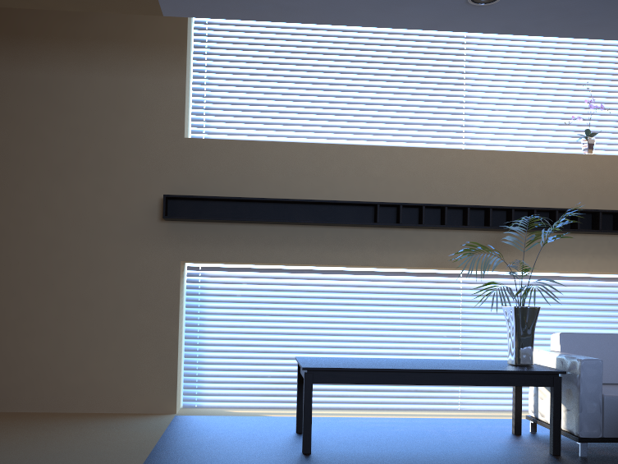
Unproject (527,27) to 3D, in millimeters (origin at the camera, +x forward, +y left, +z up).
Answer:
(5208, -1539, 1436)

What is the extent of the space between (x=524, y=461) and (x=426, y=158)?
3.07 metres

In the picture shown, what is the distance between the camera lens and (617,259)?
7000 millimetres

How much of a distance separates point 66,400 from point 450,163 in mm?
4173

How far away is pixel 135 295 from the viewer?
21.8ft

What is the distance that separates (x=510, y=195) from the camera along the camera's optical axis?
6.98 metres

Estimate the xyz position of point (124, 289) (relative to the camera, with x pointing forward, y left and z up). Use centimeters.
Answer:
(663, 168, -53)

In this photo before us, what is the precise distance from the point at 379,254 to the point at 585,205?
2.07 meters

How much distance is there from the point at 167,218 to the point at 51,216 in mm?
1069

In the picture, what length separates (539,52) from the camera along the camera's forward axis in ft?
24.6

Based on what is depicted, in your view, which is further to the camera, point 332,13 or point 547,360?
point 547,360

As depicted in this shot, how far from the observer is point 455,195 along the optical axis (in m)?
6.94

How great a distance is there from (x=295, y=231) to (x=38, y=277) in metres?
2.36

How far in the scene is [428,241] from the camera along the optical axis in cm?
688

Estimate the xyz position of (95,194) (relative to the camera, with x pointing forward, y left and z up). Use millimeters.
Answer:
(6687, 1947, 341)

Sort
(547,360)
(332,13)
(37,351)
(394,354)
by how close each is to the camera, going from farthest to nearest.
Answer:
1. (394,354)
2. (37,351)
3. (547,360)
4. (332,13)

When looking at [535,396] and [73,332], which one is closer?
[535,396]

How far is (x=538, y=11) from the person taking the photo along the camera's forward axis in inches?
194

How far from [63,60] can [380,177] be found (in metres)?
3.10

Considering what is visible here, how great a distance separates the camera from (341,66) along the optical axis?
7324mm

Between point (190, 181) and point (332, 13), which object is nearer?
point (332, 13)

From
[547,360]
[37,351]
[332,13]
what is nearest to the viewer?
[332,13]

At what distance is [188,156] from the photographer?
6780 millimetres
